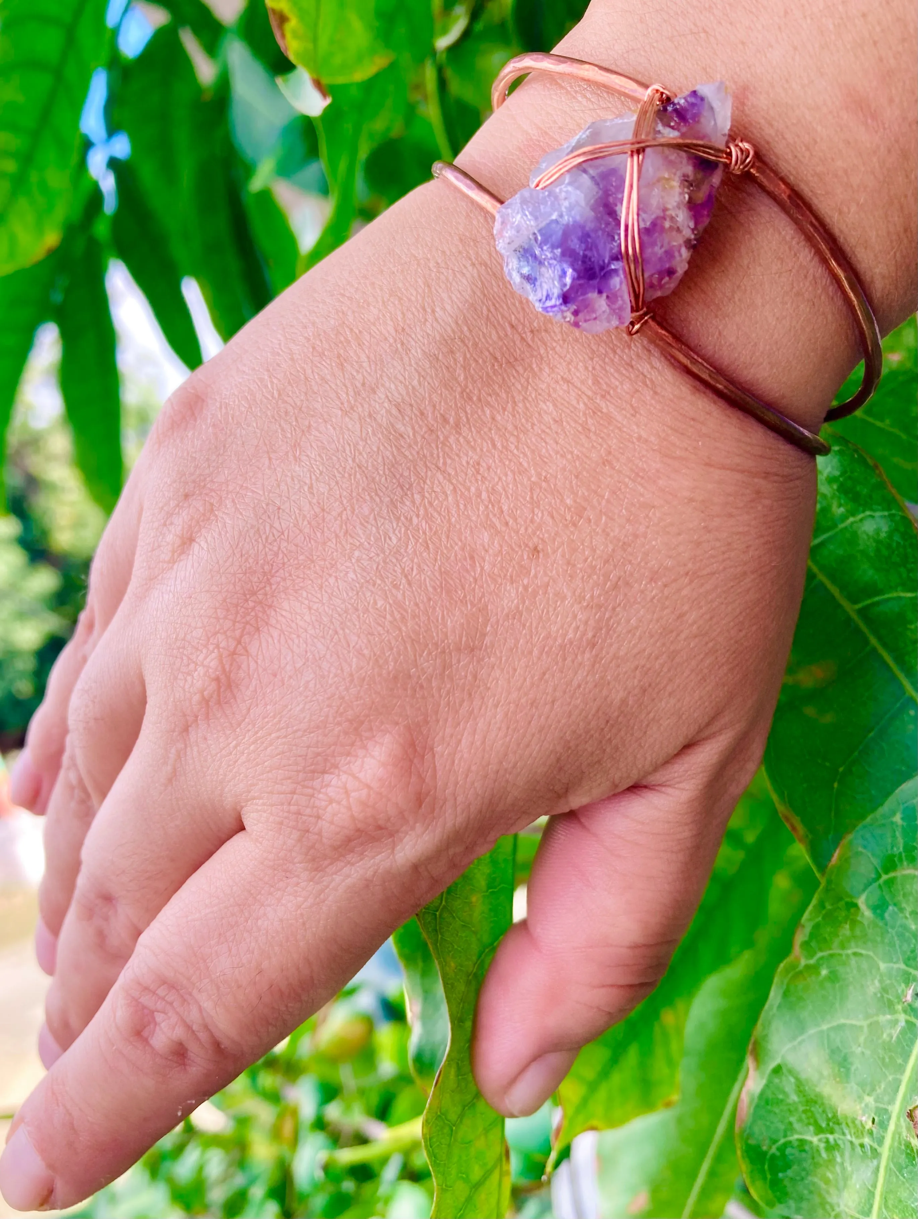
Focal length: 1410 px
please estimate depth for the purple amethyst crystal at pixel x=589, y=216 18.4 centimeters
Which thing is bigger actually, the purple amethyst crystal at pixel x=589, y=216 or the amethyst arrowhead cuff at pixel x=643, y=221? the amethyst arrowhead cuff
Hey, how wide's the purple amethyst crystal at pixel x=589, y=216? 2.3 centimeters
The amethyst arrowhead cuff at pixel x=643, y=221 is how far from the camera? 18.3 centimeters
